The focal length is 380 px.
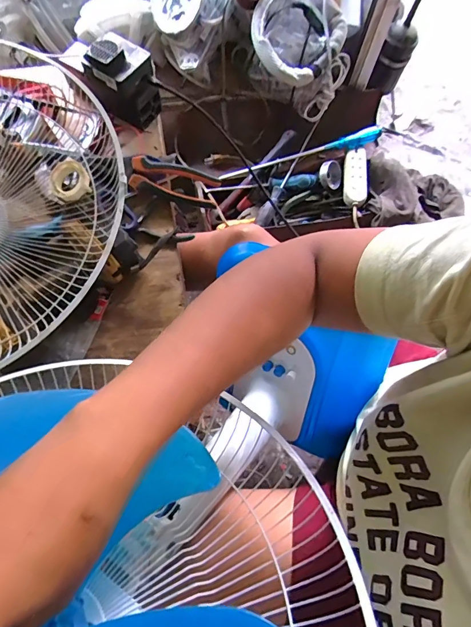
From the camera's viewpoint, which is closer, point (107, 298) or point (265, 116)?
point (107, 298)

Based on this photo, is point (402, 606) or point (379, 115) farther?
point (379, 115)

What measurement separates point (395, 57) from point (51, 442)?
1082mm

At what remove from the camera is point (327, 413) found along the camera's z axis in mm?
550

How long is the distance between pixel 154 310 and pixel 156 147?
0.933 ft

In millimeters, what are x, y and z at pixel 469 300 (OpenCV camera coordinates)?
(139, -8, 229)

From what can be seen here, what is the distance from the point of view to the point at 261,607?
0.928 ft

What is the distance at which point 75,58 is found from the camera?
0.568m

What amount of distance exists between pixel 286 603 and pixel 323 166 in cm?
80.5

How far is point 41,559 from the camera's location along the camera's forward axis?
0.168 meters

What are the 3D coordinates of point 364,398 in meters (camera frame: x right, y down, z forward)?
(0.180, 0.118, 0.535)

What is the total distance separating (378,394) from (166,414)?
1.205ft

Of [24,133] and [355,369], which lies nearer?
[355,369]

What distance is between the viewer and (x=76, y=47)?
599mm

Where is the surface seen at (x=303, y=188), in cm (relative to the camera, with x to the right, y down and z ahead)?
(15.5, -28.4, 87.2)

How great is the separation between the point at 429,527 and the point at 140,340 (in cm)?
37.4

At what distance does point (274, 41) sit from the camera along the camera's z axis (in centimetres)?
75.3

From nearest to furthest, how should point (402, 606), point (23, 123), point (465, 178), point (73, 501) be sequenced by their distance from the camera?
point (73, 501)
point (402, 606)
point (23, 123)
point (465, 178)

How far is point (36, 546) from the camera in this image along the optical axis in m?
0.169

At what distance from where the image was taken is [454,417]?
0.265 meters

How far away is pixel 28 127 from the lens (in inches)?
22.62

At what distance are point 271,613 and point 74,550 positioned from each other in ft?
0.587

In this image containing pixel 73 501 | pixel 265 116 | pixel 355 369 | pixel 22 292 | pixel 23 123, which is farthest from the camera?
pixel 265 116
